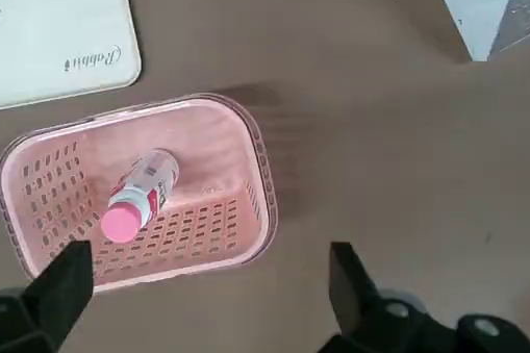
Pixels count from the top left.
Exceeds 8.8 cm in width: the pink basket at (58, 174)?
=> Yes.
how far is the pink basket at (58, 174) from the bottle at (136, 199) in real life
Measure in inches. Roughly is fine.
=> Somewhere around 7 in.
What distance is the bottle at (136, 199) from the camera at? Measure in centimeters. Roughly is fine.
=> That's 43 cm.
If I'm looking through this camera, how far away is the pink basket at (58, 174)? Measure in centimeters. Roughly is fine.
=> That's 54 cm.
